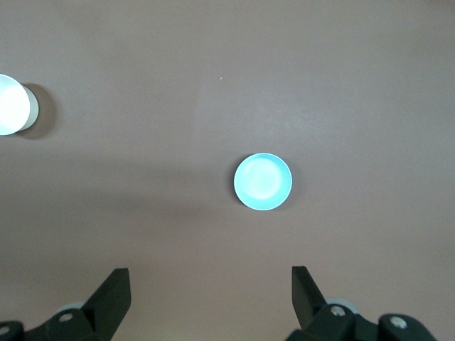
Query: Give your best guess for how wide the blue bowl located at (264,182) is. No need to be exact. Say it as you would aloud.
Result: one hundred twenty-four millimetres
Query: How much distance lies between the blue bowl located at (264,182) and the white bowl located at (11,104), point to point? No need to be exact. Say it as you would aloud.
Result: five hundred sixty millimetres
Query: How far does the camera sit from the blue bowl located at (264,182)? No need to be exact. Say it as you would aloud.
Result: six hundred eight millimetres
